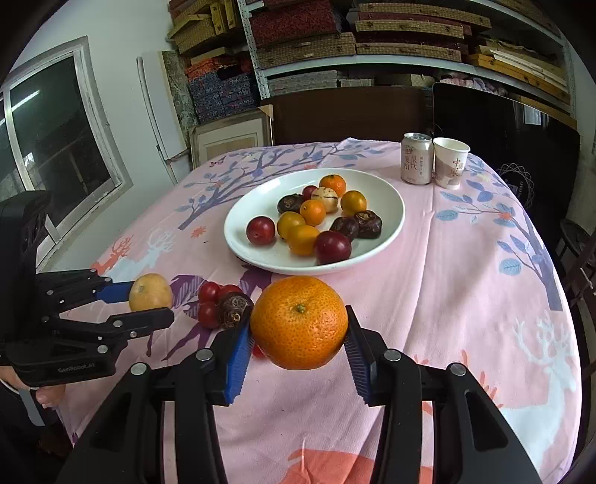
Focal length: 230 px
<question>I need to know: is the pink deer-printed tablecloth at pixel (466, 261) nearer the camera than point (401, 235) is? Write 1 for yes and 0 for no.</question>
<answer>1</answer>
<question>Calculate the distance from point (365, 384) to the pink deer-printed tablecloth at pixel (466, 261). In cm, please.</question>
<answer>24.4 centimeters</answer>
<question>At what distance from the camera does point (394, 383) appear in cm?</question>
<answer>6.0 centimeters</answer>
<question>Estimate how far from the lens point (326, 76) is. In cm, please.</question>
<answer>94.4 centimeters</answer>
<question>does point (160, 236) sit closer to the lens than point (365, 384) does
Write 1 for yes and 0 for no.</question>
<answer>0</answer>
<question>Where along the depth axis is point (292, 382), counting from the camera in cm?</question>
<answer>18.0 centimeters</answer>
